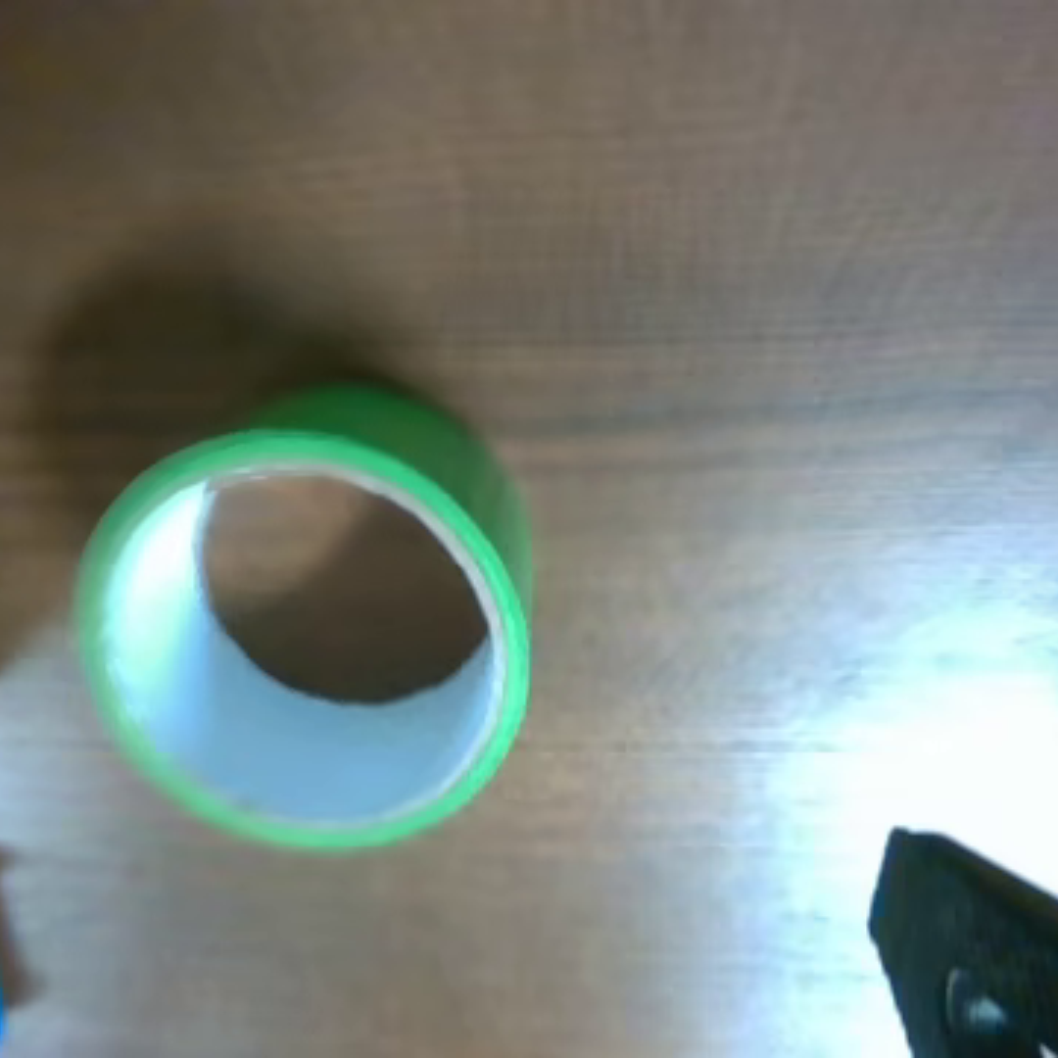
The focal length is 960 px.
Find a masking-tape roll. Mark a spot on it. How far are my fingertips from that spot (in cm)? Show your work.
Where the fingertips would meet: at (427, 875), depth ≈ 9.5 cm
Masking-tape roll: at (310, 774), depth ≈ 20.8 cm
Ahead = object depth − fingertip depth = 20.8 − 9.5 = 11.3 cm
Right of the fingertips ≈ -2.6 cm
Down from the fingertips ≈ 1.9 cm
Total distance = √(ahead² + right² + down²) = √(11.3² + (-2.6)² + 1.9²) = 11.7 cm
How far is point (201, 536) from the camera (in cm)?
22.8
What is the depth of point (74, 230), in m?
0.207
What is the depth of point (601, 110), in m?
0.187
